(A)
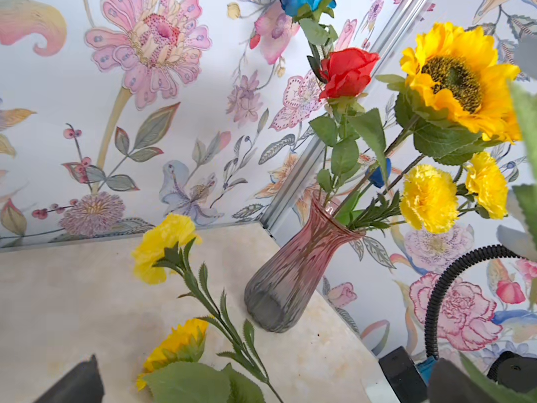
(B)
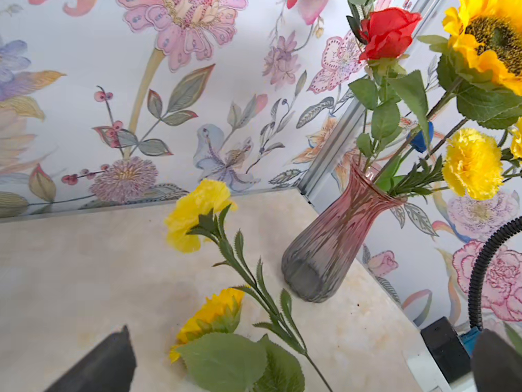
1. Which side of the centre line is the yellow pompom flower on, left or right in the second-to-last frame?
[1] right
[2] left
[1]
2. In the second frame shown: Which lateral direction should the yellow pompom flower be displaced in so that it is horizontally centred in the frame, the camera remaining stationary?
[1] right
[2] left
[2]
